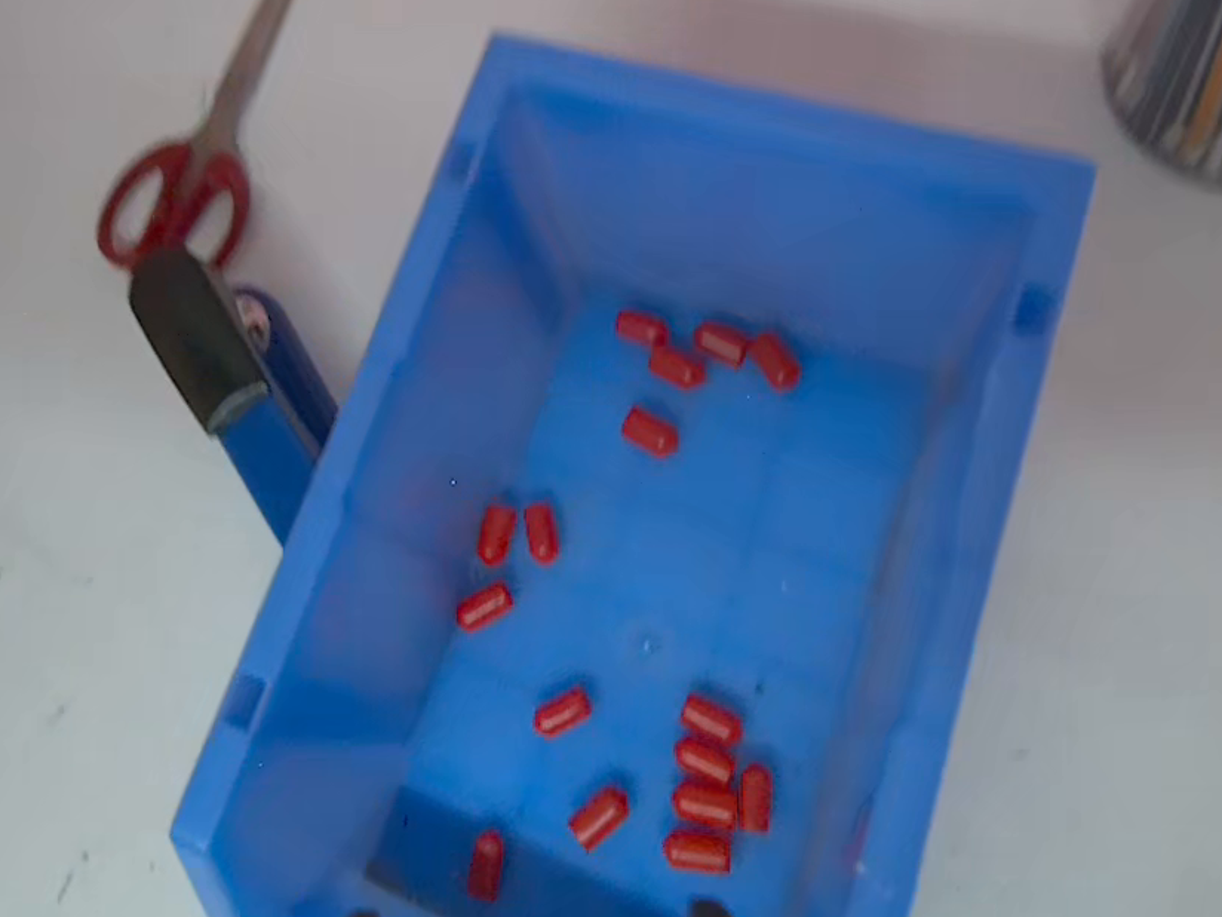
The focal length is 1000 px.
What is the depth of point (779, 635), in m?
0.322
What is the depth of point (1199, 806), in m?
0.284
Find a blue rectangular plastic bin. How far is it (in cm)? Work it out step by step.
Location: (786, 150)
Edges: (284, 536), (958, 705)
Size in the image = sqrt((958 - 284)^2 + (705 - 536)^2) = 695 px
Real size ≈ 15.9 cm
Depth = focal length * real size / size in the image = 1000 * 15.9 / 695 = 22.9 cm
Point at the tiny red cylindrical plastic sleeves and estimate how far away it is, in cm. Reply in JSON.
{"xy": [705, 806], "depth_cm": 30.3}
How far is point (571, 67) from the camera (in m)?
0.268
